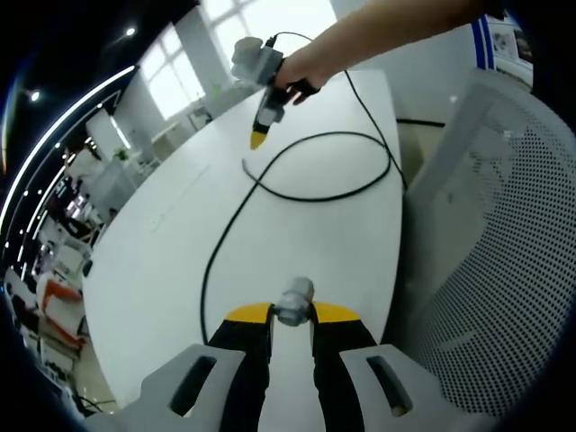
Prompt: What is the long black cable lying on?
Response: the white table

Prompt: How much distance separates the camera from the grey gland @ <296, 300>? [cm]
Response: 10.5 centimetres

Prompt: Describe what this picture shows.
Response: A gripper with yellow tips holds a small grey part over a white table with a black cable on it, while a person's hand holds another gripper-like device in a bright indoor room.

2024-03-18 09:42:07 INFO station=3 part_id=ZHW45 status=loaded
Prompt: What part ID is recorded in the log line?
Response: ZHW45

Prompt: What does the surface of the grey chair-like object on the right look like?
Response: It is covered in a pattern of many small dots or holes, like mesh.

